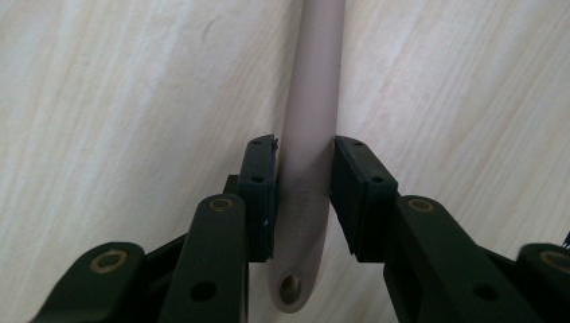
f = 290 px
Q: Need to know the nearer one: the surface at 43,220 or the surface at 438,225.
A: the surface at 438,225
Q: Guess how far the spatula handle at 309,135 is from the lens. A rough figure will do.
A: 96 mm
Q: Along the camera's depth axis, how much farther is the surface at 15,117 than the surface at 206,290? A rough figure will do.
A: 59 mm
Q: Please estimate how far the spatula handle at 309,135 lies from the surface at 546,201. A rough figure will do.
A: 117 mm
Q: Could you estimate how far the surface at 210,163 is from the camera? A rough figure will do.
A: 118 mm
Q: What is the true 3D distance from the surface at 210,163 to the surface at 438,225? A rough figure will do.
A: 84 mm
